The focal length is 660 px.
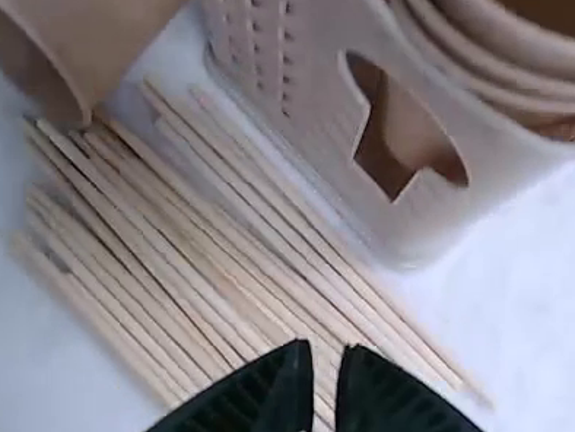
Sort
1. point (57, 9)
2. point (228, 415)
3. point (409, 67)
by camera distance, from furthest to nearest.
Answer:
point (57, 9)
point (409, 67)
point (228, 415)

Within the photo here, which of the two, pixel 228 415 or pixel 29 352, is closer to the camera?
pixel 228 415

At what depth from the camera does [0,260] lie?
0.284m

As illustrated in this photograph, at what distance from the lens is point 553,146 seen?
0.136m

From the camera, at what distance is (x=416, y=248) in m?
0.269

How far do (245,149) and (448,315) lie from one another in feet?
0.381

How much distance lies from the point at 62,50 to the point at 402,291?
0.533 ft

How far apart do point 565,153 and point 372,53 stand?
0.054 meters

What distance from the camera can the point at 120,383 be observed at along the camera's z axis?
0.272 metres

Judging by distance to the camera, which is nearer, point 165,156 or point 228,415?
point 228,415

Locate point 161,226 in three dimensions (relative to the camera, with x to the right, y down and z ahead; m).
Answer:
(-0.053, 0.005, 0.286)

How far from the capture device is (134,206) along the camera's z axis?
0.937ft

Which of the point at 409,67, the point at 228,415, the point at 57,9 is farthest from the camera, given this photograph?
the point at 57,9

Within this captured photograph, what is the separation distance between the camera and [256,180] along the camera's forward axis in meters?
0.293

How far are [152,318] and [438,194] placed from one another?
0.138 metres

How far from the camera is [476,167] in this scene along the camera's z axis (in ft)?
0.543

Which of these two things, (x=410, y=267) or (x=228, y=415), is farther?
(x=410, y=267)

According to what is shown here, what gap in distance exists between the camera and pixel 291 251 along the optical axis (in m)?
0.287

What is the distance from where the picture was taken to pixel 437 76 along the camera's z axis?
14.5 centimetres

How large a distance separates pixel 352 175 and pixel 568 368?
13.1 cm

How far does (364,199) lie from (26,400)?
0.513 ft

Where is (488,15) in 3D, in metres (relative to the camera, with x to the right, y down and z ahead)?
(0.036, -0.036, 0.117)

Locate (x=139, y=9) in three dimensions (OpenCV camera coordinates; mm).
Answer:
(-57, -81, 270)
